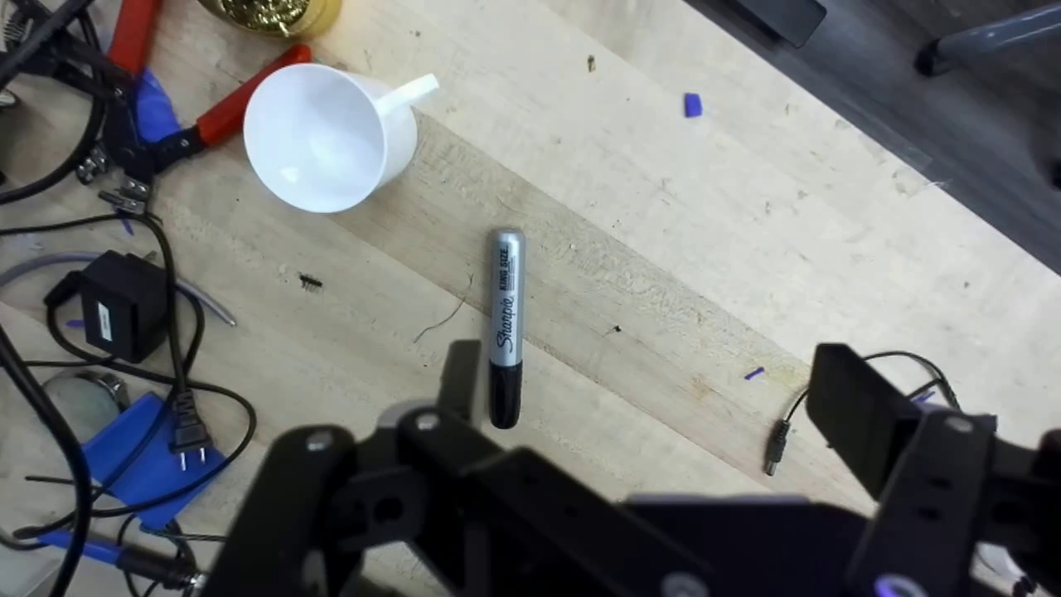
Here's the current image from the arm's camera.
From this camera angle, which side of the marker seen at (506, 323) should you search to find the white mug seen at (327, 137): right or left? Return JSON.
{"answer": "left"}
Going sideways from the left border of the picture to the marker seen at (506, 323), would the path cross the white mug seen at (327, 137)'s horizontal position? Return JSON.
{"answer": "yes"}
